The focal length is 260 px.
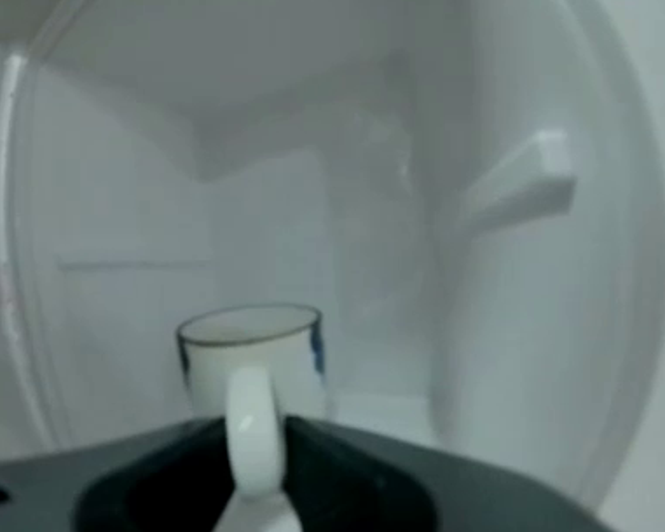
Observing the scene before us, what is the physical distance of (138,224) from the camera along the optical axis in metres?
0.163

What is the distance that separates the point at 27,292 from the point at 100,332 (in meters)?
0.055

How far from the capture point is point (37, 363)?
0.082m

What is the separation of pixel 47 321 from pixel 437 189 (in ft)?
0.870

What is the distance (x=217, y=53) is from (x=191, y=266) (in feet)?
0.582

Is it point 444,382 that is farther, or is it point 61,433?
point 444,382

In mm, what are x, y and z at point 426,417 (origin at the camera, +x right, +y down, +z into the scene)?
(79, 115, 191)

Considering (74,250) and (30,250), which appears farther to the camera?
(74,250)

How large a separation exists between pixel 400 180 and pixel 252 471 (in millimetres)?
195

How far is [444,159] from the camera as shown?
181 mm

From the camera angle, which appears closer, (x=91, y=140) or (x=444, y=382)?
(x=91, y=140)

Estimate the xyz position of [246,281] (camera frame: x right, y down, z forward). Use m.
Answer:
(-0.077, 0.014, 0.230)

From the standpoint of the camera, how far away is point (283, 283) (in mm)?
222

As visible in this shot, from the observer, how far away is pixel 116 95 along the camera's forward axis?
143mm

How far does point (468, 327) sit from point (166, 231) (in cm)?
24.4

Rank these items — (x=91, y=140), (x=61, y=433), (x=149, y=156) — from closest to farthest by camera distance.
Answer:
(x=61, y=433)
(x=91, y=140)
(x=149, y=156)

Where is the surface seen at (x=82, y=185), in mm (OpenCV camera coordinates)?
(-159, -60, 121)

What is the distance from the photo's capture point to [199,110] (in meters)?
0.213

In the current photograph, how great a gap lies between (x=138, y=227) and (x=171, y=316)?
78 mm

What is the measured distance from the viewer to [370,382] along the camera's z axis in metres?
0.209

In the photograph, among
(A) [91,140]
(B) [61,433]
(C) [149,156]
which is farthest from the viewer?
(C) [149,156]

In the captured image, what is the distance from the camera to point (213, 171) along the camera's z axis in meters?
0.230

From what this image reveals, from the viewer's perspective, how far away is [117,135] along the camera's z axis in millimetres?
147
